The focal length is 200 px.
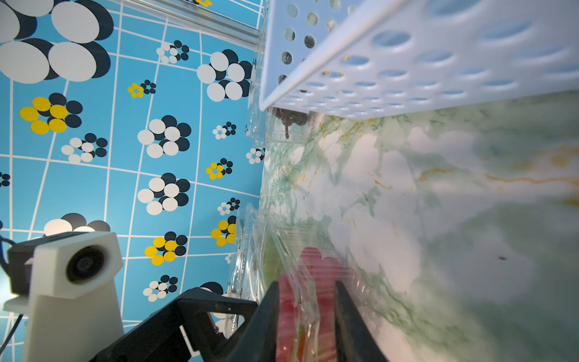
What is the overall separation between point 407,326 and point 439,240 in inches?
1.98

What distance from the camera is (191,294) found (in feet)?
0.600

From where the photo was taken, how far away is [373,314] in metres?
0.136

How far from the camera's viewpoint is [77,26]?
0.447 m

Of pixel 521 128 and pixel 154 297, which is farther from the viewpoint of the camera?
pixel 154 297

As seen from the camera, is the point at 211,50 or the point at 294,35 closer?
the point at 294,35

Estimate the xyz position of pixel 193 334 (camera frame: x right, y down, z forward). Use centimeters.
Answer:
(-9.4, 12.9, 17.7)

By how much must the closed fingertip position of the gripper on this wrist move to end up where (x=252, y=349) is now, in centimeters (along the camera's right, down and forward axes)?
(-1.5, -0.2, -3.4)

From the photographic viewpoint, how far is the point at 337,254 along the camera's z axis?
0.181 m

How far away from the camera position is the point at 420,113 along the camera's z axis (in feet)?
0.391

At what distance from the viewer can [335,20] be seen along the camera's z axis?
158 mm

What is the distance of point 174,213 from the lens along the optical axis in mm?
563

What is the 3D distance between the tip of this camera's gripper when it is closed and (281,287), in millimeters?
48

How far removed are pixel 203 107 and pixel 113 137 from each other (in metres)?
0.222

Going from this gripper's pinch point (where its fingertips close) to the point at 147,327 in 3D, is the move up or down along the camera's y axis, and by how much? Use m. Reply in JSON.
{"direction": "down", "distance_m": 0.057}

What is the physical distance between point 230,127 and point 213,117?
0.172 feet

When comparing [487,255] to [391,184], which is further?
[391,184]

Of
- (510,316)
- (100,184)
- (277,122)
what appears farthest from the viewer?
(100,184)

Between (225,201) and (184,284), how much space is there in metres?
0.258

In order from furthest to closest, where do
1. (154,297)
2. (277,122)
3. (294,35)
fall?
(154,297)
(277,122)
(294,35)

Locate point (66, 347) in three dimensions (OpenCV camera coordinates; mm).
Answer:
(-140, 94, 121)

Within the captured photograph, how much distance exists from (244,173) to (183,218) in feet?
0.678

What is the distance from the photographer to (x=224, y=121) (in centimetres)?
58.1

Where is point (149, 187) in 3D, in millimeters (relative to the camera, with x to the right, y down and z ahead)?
(-402, 24, 535)

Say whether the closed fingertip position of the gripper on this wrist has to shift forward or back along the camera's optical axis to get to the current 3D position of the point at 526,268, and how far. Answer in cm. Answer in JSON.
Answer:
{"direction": "back", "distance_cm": 2.2}

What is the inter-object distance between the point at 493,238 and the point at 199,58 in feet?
2.163

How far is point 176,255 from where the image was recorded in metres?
0.578
